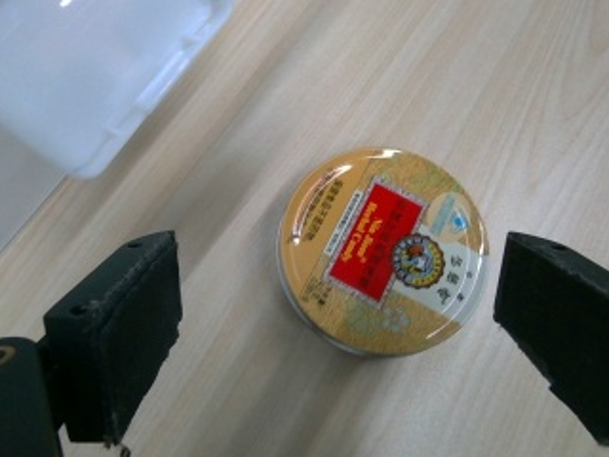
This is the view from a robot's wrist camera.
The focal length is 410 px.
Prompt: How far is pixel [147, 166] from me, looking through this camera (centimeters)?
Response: Somewhere near 16.2 cm.

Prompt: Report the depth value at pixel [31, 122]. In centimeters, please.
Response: About 9.6 cm.

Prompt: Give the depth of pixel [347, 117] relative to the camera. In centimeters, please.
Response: 17.6 cm or so.

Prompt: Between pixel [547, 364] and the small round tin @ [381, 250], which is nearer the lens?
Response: Pixel [547, 364] is the nearer one.

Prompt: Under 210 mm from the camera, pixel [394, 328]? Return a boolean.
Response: True

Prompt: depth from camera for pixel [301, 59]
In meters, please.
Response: Pixel [301, 59] sits about 0.182 m away.

